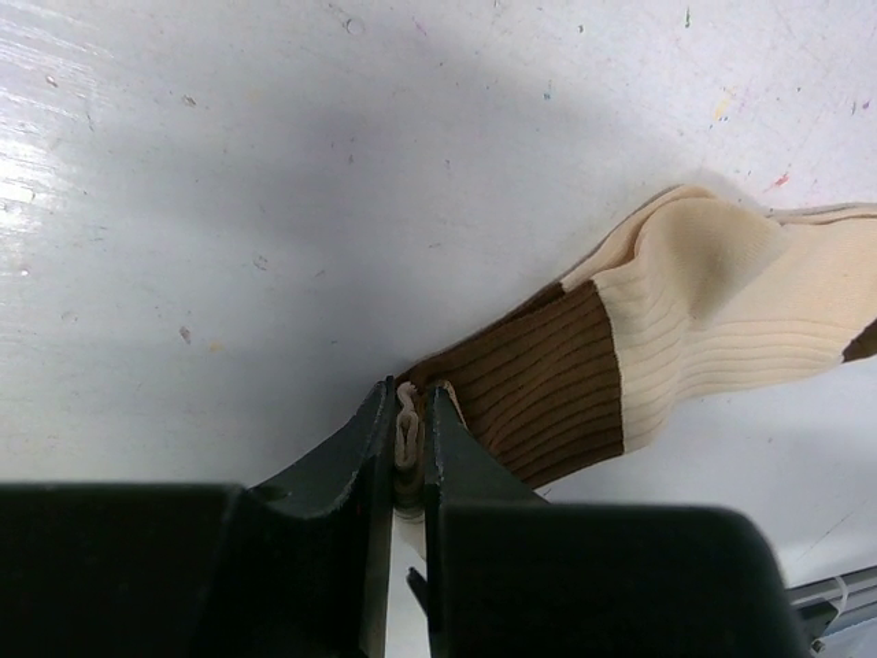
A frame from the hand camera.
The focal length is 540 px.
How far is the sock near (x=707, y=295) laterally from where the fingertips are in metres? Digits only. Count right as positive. +0.098
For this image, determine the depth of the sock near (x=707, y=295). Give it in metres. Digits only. 0.182
